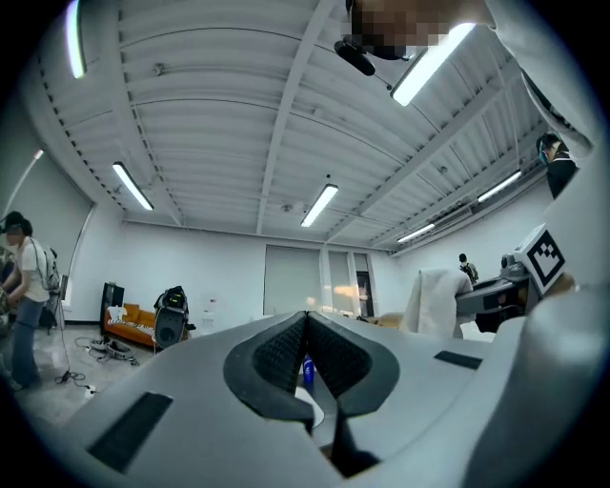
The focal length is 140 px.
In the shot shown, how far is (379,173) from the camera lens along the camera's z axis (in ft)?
6.869

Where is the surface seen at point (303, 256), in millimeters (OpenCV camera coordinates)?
(-45, 425, 4022)

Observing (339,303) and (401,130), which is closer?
(401,130)

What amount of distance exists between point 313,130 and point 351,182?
3.722ft

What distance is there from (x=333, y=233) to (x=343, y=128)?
2.656m

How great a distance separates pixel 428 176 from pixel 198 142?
3.684 metres

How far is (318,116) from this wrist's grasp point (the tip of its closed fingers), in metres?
1.872

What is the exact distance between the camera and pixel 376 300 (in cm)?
415.3

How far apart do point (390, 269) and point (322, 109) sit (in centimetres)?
530.0

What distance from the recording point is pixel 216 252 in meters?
3.162

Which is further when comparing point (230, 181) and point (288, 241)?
point (288, 241)

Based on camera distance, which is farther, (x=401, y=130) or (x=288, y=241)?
(x=288, y=241)

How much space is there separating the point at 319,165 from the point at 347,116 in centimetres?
77.5

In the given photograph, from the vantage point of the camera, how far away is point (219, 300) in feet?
9.290

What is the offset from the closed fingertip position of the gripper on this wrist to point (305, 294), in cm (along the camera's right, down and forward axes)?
(0.0, 132.6, 355.3)

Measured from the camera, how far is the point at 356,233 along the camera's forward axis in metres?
4.103

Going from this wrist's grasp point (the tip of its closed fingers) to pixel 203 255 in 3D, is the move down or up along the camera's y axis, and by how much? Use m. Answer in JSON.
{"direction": "down", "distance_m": 0.284}

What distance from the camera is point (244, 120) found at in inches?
49.85

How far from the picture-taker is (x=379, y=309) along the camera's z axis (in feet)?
13.338

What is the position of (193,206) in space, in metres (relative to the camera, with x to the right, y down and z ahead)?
(-2.367, -0.750, 2.550)

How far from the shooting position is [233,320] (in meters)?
2.782

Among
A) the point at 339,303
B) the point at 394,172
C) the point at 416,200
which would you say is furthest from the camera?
the point at 339,303

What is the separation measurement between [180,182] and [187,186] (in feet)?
0.450

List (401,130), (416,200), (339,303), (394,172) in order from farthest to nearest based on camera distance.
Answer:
(339,303)
(416,200)
(394,172)
(401,130)

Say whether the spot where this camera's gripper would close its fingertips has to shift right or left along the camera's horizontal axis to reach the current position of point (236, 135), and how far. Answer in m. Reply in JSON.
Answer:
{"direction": "left", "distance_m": 0.839}

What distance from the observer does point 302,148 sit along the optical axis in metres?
1.683

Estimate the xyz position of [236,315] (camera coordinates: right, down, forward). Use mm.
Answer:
(-1532, 1648, 2856)
